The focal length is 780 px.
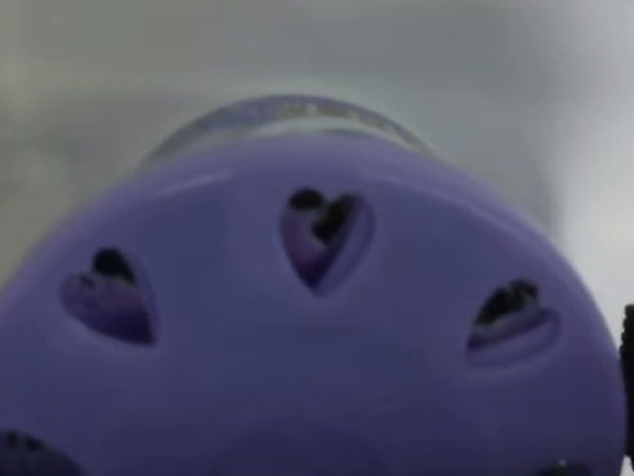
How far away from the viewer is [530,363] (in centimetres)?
8.7

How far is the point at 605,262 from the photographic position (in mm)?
147

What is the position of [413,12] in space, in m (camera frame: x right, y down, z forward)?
(0.016, -0.038, 0.131)

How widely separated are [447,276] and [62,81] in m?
0.080

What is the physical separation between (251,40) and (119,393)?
0.069 metres

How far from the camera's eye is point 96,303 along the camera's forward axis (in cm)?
8.3

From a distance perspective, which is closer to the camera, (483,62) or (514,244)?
(514,244)

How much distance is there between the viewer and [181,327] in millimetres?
82

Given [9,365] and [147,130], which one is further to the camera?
[147,130]

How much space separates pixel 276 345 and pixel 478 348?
0.074ft

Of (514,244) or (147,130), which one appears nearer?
(514,244)

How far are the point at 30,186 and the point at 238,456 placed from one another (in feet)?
0.236

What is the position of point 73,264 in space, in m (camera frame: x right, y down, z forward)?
(-0.025, 0.003, 0.081)

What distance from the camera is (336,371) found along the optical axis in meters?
0.085

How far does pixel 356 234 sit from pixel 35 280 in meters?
0.034

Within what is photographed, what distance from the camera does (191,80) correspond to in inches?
5.19

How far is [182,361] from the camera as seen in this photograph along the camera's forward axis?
3.29 inches

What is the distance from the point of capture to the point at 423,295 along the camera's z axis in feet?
0.273

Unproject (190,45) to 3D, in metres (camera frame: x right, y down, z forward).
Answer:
(-0.021, -0.032, 0.130)

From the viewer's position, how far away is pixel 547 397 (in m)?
0.088
